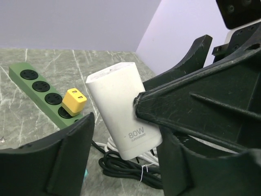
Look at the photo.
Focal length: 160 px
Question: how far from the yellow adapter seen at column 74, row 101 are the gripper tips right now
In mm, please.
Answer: 200 mm

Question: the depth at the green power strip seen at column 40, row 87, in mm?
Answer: 360 mm

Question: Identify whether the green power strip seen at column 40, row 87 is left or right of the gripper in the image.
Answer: left

